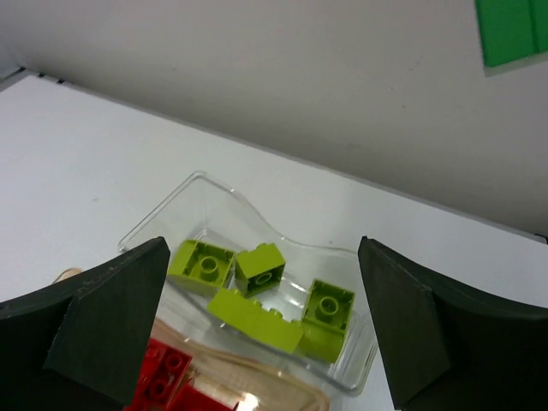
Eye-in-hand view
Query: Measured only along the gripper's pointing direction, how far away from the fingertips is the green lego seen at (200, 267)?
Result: Estimated 0.039 metres.
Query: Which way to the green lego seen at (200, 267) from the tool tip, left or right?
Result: From what I can see, left.
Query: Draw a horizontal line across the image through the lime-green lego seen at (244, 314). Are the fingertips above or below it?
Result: The fingertips appear above the lime-green lego seen at (244, 314) in the image.
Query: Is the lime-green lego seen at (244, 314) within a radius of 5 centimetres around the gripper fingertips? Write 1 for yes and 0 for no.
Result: 0
